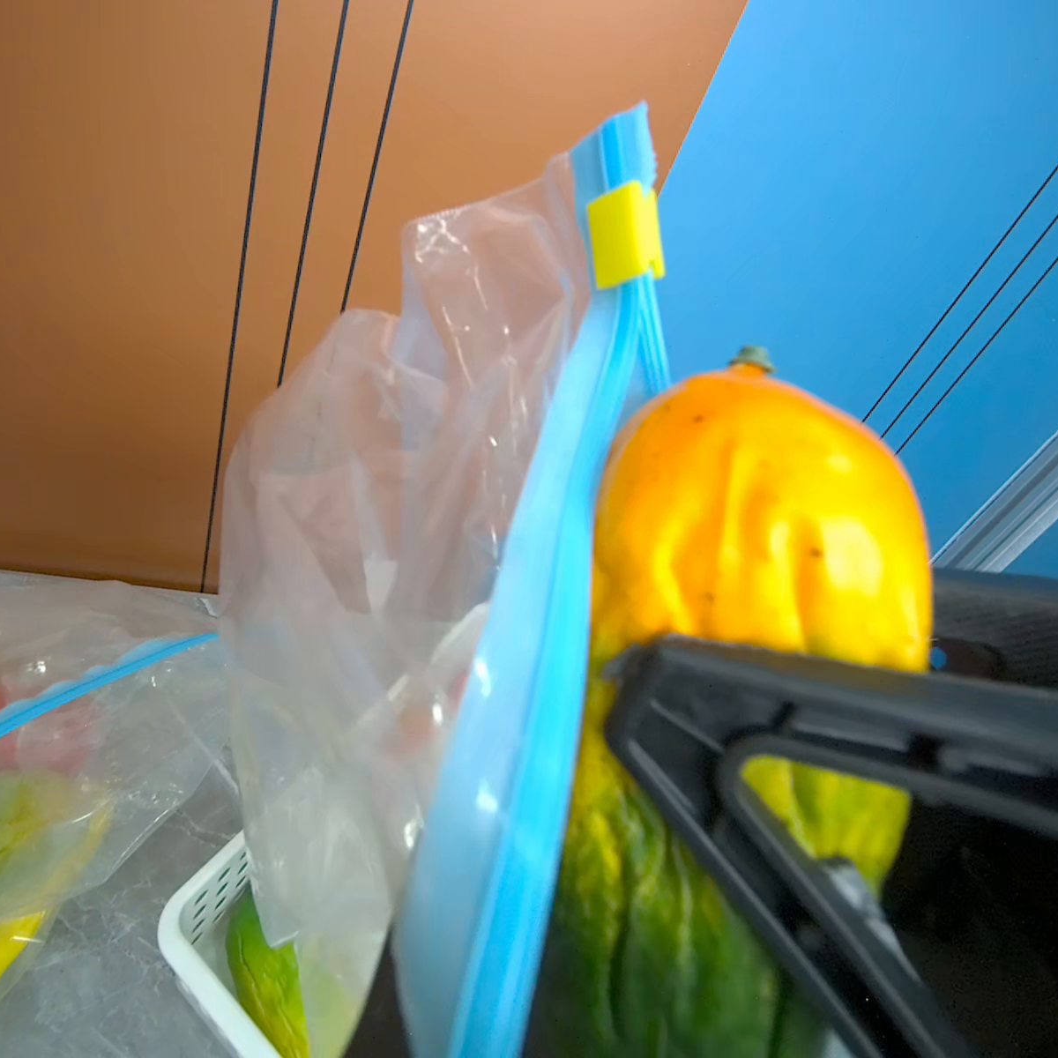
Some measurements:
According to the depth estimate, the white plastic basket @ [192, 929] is 12.5 inches from the camera.
